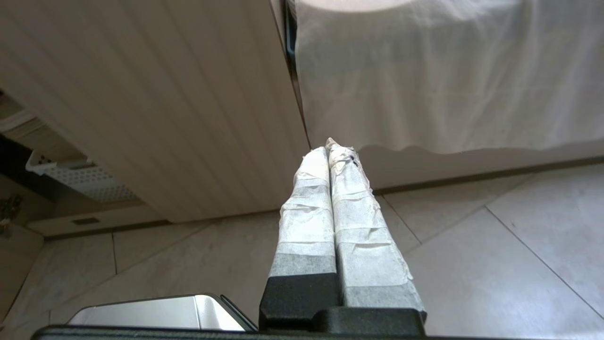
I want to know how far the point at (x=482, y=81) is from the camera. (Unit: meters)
I'd estimate 0.474 m.
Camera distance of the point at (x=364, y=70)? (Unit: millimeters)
It's roughly 449 mm from the lens.
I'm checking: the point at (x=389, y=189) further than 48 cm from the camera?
yes
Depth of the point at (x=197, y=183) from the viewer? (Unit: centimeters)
65.4 cm or so.
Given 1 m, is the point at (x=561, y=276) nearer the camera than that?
yes
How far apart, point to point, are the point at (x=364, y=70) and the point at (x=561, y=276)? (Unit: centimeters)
roughly 58.9 cm
